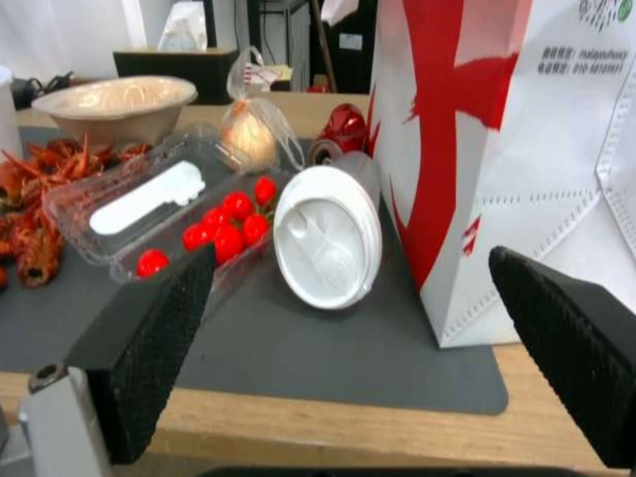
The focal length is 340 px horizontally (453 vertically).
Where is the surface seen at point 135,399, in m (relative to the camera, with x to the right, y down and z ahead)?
(-0.043, 0.028, 0.078)

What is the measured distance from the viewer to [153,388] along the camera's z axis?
0.08 m

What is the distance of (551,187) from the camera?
0.666 feet

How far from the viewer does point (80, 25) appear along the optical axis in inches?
28.09

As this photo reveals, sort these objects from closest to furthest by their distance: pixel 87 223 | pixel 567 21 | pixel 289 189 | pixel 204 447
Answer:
1. pixel 567 21
2. pixel 204 447
3. pixel 289 189
4. pixel 87 223

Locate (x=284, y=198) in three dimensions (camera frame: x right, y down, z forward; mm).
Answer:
(-26, -24, 261)

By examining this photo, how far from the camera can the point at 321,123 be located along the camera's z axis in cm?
63.2

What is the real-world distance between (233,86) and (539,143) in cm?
40.7

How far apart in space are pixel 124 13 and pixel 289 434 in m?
0.76

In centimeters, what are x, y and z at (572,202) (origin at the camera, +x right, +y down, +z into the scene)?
(16.2, -1.7, 20.8)

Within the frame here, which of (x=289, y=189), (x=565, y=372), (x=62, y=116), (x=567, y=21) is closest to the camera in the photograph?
(x=565, y=372)

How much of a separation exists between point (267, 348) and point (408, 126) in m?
0.18

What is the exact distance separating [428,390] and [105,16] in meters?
0.82

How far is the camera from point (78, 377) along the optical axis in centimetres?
6.9

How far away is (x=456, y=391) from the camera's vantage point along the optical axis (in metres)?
0.23

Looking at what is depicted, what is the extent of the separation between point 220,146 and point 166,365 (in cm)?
39.1

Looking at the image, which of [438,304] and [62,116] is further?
[62,116]

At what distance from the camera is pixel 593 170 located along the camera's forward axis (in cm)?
20.1

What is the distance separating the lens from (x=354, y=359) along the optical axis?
9.94 inches

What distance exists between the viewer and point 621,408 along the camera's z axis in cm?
6.9

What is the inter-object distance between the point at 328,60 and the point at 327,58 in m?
0.02

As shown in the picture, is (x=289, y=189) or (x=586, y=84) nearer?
(x=586, y=84)
